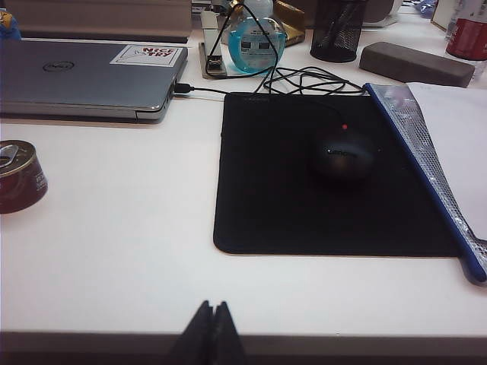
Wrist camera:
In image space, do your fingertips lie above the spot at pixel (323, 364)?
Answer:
Yes
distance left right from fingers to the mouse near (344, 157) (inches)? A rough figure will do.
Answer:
Right: 4 in
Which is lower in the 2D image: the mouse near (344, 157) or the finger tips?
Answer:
The finger tips
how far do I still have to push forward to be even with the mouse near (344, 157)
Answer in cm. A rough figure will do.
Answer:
Approx. 22 cm
